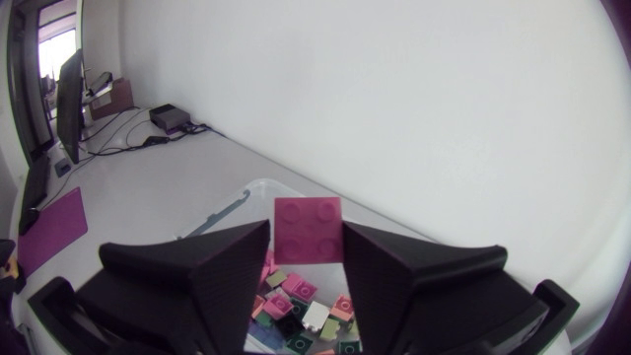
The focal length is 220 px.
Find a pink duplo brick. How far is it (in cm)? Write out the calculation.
Position in the image: (308, 216)
Edge pixels: (308, 198), (308, 263)
Span in pixels = 263 - 198 = 65 px
Real span ≈ 3.7 cm
Distance = focal length × real span / span in pixels = 220 × 3.7 / 65 = 12.5 cm
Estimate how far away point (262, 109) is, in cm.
62.7
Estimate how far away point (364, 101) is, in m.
0.447
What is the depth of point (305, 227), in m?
0.122
